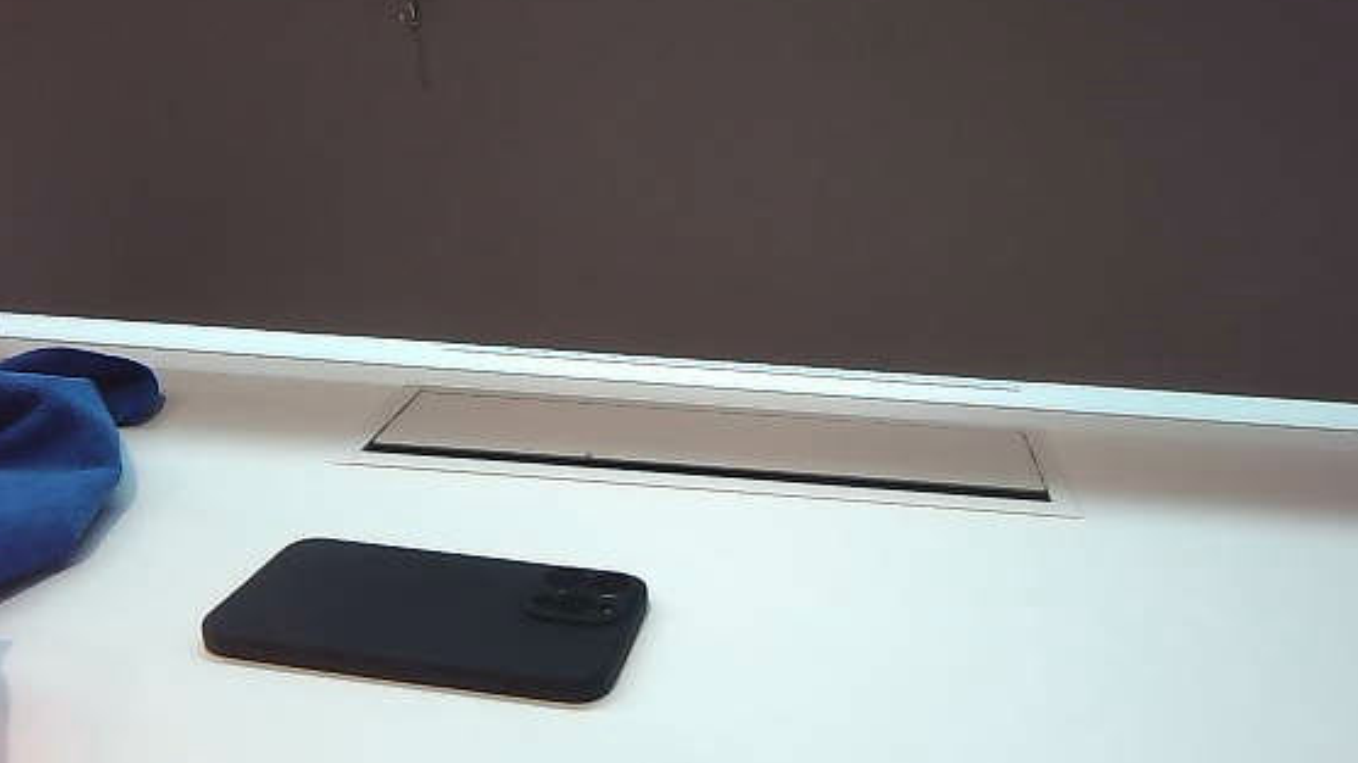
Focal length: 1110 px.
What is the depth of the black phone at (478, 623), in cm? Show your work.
Physical span: about 16.5 cm
Opposite edges: (231, 595), (633, 641)
Apparent span = sqrt((633 - 231)^2 + (641 - 595)^2) = 405 px
Depth = focal length * physical span / apparent span = 1110 * 16.5 / 405 = 45.2 cm
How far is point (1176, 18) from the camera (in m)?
0.617
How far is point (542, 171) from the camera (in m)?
0.670
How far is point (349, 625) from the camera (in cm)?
43.5
